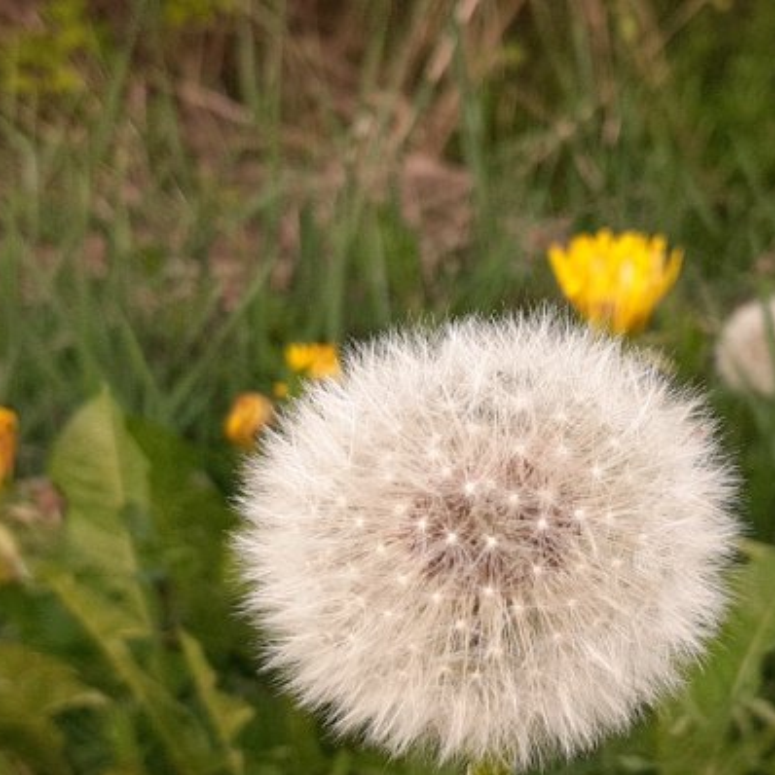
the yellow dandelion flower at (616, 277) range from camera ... 471 millimetres
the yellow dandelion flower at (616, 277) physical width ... 31 millimetres
